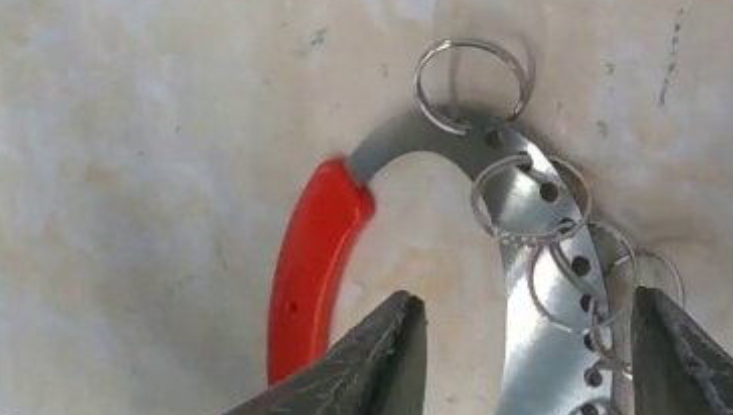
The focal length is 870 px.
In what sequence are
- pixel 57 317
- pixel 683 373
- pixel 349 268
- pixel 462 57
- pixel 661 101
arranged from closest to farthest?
1. pixel 683 373
2. pixel 661 101
3. pixel 462 57
4. pixel 349 268
5. pixel 57 317

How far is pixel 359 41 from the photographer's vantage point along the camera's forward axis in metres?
0.20

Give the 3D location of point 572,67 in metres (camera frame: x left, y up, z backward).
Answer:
(-0.040, 0.027, -0.166)

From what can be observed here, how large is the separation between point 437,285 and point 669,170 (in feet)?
0.21

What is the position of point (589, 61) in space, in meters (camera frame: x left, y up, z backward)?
(-0.043, 0.028, -0.163)

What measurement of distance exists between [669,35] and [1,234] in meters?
0.24

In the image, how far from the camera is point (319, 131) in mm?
213

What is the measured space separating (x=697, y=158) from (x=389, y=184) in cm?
7.4

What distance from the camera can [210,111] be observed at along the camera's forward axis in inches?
9.30

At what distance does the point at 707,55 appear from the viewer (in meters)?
0.15

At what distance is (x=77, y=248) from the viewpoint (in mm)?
290

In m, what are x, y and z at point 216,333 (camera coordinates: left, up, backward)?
(0.040, -0.035, -0.258)

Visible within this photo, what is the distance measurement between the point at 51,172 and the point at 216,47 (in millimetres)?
88

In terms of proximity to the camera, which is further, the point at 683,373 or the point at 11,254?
the point at 11,254

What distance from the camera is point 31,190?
0.30 metres

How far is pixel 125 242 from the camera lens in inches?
10.76

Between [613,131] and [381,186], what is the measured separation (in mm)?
61

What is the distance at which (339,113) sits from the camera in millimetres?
208

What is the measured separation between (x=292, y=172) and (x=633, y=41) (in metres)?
0.10

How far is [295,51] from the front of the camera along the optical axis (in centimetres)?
21.2

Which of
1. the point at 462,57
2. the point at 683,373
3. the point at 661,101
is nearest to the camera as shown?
the point at 683,373

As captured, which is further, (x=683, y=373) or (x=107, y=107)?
(x=107, y=107)

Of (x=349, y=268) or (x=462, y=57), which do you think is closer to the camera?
(x=462, y=57)
